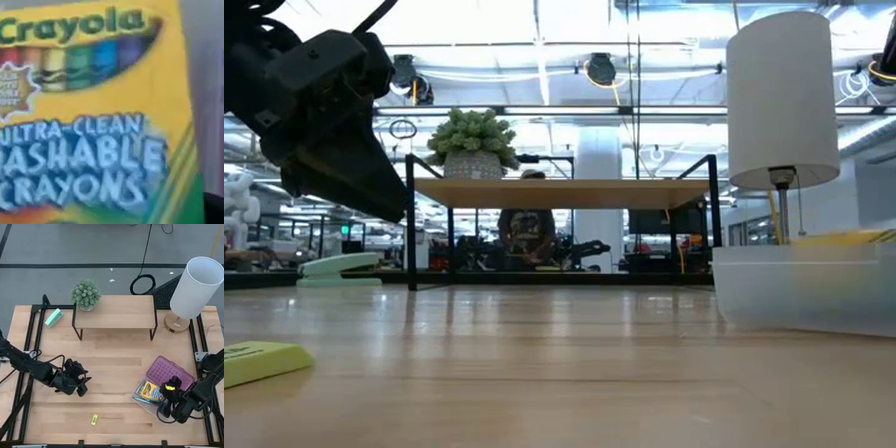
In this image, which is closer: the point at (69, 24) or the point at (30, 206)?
The point at (30, 206).
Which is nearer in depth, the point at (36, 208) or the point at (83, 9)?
The point at (36, 208).
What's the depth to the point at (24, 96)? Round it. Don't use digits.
Five inches.
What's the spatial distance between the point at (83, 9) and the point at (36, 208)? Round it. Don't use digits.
Three inches.
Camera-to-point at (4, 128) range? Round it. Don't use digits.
Four inches.
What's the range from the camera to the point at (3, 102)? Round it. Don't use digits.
Four inches.
